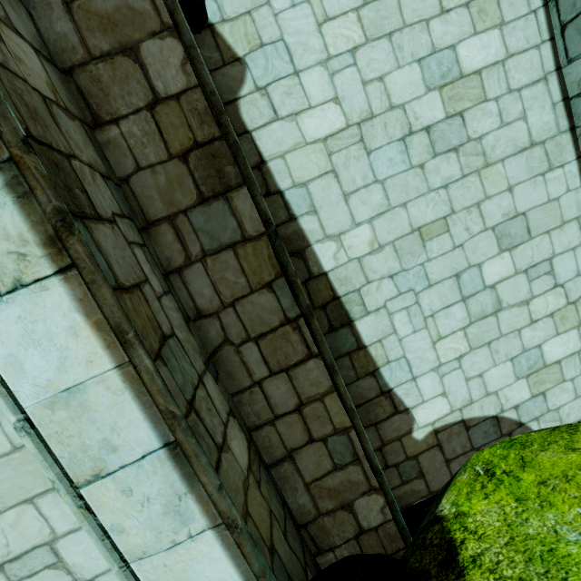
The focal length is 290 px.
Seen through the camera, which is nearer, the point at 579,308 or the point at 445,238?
the point at 445,238

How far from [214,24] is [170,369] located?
10.5 ft

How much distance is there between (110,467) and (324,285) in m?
2.42

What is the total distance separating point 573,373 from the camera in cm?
383

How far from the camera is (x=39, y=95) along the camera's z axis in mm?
1647

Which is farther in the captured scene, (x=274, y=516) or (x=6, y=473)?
(x=274, y=516)

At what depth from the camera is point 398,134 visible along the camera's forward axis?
314 cm

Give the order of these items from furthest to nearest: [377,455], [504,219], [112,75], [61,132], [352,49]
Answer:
[377,455] → [504,219] → [352,49] → [112,75] → [61,132]

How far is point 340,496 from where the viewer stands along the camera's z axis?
2.88 meters

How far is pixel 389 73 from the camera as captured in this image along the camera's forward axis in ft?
9.96

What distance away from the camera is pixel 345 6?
2898 millimetres

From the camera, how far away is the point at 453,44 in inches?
121

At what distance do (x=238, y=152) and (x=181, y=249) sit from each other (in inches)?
35.5

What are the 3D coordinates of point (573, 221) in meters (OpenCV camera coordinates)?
(3.43, -0.84, 3.52)

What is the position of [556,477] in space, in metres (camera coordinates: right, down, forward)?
(1.02, 0.72, 1.11)

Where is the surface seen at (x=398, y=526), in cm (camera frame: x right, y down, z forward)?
(111, 245, 300)

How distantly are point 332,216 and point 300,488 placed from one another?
2789 millimetres

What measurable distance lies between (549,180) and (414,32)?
2269 millimetres

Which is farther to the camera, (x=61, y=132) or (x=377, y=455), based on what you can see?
(x=377, y=455)

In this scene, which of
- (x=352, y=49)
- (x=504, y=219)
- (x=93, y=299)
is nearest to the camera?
(x=93, y=299)

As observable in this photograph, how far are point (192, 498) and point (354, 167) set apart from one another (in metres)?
3.16

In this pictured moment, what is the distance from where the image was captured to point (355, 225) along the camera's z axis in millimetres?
3229

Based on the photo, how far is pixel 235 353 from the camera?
101 inches
